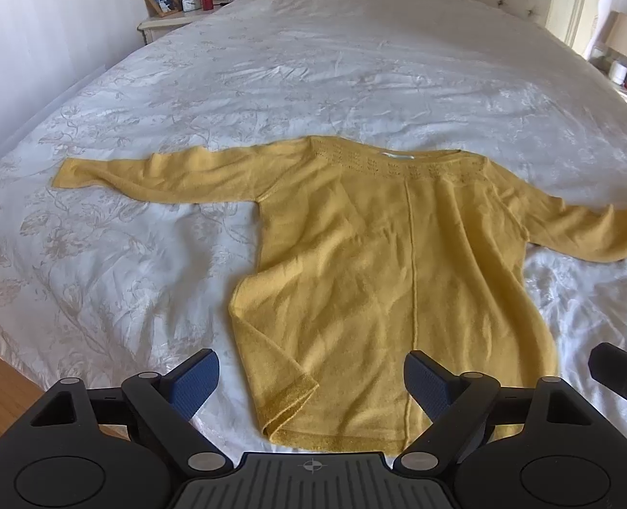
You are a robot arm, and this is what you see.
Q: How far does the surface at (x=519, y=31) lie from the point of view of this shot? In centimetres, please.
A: Approximately 110.7 centimetres
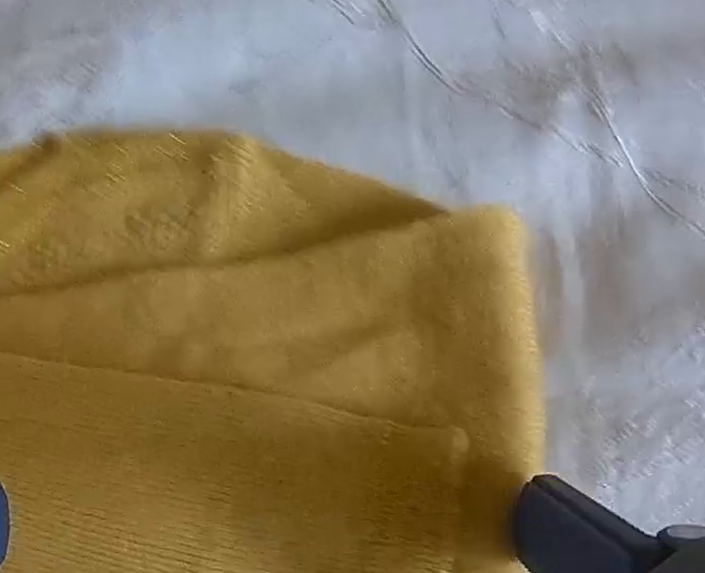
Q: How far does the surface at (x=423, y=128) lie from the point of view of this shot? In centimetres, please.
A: Approximately 19.5 centimetres
